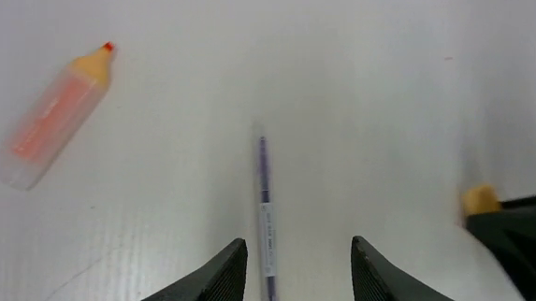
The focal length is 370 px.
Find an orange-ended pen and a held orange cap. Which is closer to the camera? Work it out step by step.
Orange-ended pen: at (56, 114), depth ≈ 21.2 cm
Held orange cap: at (481, 199), depth ≈ 27.9 cm
Depths: 21.2 < 27.9
Closer: orange-ended pen
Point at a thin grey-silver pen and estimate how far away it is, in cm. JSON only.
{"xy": [267, 240], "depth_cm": 24.8}
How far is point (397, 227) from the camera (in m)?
0.276
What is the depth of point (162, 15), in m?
0.246
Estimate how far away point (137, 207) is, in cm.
22.9
